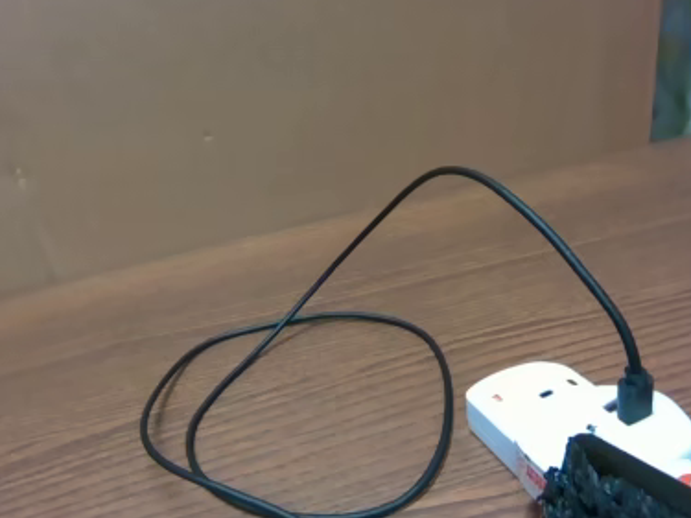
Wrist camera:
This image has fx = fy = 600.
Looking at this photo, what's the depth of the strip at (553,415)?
32.1 centimeters
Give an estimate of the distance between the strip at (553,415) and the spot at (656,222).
29.4 centimeters
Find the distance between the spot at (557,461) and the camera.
28.4 centimeters
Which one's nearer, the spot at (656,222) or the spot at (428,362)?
the spot at (428,362)
